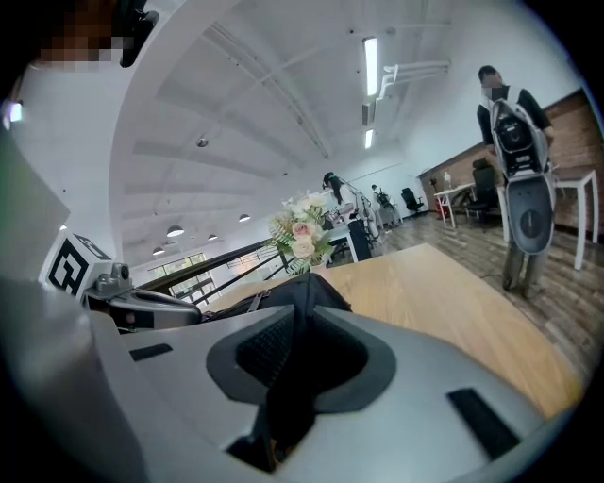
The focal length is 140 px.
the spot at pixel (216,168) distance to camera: 3.6 metres.
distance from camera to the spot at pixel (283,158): 4.6 metres.
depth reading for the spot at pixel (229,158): 3.5 metres.
